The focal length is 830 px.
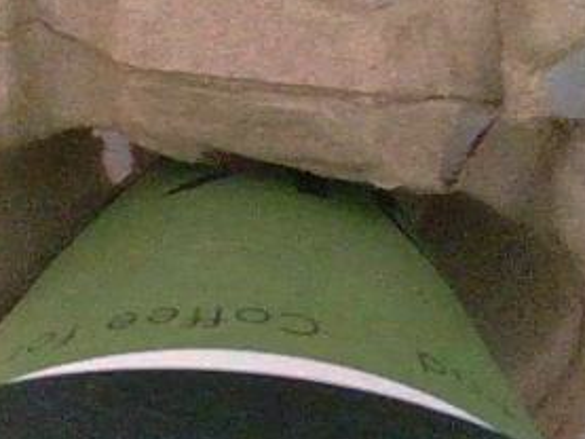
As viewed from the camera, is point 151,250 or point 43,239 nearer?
point 151,250

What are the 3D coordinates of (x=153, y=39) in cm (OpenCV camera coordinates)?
(-1.7, -2.2, 10.0)

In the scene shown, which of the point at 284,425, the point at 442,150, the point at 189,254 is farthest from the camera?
the point at 442,150

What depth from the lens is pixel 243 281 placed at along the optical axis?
0.271ft

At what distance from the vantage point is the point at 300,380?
0.06m

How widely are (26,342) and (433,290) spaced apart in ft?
0.17

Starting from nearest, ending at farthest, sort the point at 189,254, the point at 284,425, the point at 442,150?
the point at 284,425 → the point at 189,254 → the point at 442,150

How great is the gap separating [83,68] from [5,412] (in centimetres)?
5.7

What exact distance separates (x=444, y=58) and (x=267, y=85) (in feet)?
0.07

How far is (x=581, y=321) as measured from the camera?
13.6cm

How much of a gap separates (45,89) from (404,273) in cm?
5.1

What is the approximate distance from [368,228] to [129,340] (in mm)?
46

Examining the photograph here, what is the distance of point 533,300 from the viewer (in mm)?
137

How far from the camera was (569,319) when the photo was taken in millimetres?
136

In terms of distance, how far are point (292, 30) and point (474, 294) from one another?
59 mm

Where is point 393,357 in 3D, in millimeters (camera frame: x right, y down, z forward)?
(9, 13, 76)

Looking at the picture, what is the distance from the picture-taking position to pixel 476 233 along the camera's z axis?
13.5cm

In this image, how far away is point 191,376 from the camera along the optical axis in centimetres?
6.1

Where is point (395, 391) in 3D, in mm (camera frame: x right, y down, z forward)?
(9, 15, 70)

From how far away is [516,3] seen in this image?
0.10 metres

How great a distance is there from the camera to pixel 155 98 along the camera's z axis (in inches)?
4.05

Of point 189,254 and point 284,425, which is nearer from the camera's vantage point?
point 284,425

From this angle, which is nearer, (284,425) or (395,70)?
(284,425)
